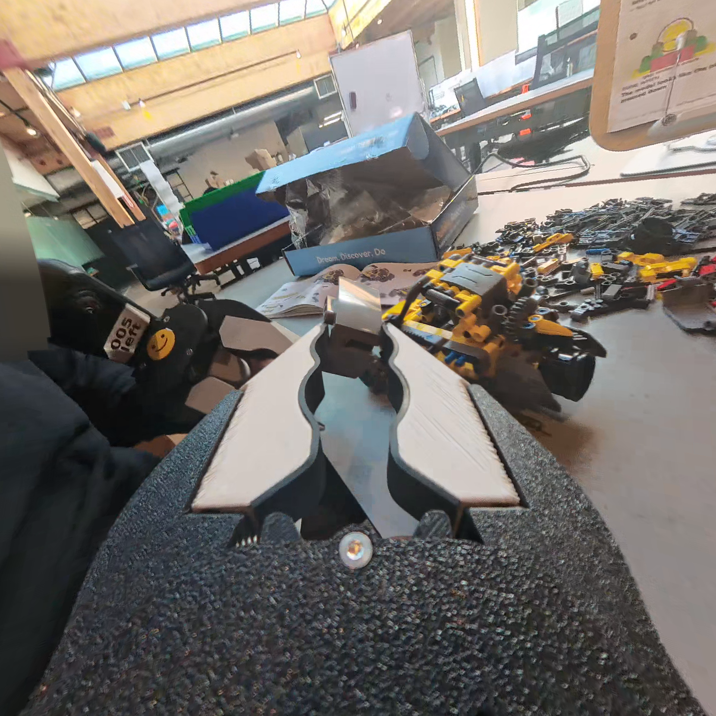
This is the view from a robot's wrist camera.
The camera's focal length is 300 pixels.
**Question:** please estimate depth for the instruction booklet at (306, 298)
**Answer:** about 18.3in

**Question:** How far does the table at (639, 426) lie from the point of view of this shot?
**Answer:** about 6.8in

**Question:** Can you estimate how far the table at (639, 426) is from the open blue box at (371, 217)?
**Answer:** about 18.6in

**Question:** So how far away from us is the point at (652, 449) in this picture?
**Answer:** about 6.3in

